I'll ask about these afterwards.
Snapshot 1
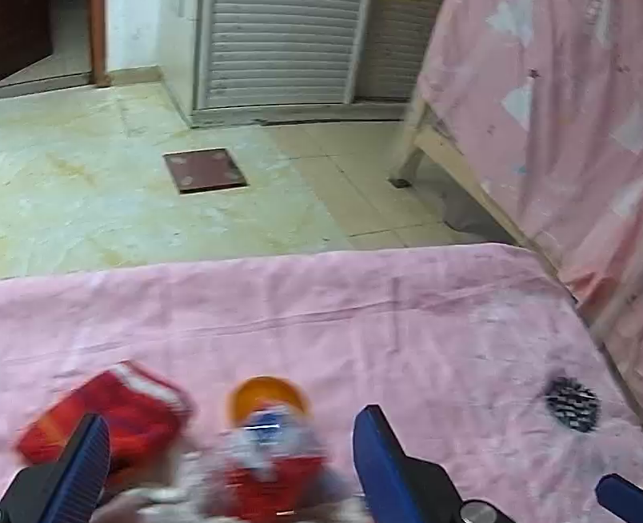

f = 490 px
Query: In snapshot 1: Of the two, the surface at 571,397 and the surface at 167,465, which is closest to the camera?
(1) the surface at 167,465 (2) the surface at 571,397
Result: (1) the surface at 167,465
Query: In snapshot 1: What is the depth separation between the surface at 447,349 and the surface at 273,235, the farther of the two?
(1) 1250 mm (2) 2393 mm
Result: (1) 1250 mm
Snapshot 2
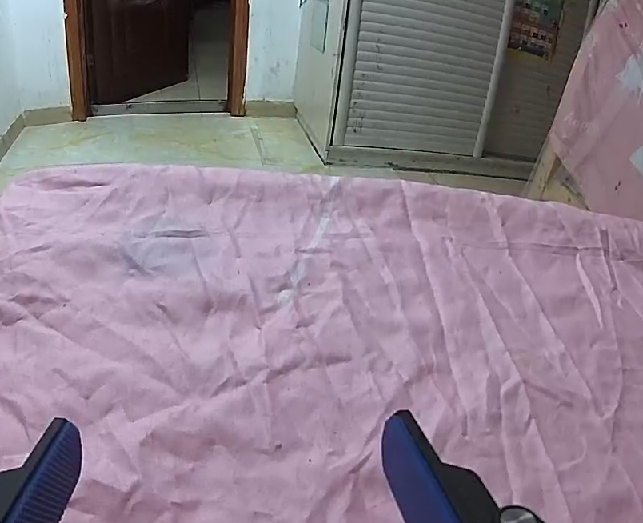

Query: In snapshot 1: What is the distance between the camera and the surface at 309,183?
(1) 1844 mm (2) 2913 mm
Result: (1) 1844 mm
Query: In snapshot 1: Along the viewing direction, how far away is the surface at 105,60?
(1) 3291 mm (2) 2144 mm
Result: (2) 2144 mm
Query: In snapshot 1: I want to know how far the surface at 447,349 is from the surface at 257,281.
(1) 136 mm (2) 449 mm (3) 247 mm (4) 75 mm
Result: (1) 136 mm
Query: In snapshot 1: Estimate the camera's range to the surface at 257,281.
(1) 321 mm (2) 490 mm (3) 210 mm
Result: (1) 321 mm
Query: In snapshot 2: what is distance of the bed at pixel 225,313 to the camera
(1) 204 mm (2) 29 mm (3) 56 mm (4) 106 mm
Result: (1) 204 mm
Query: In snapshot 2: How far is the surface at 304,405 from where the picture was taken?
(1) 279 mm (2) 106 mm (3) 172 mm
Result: (3) 172 mm
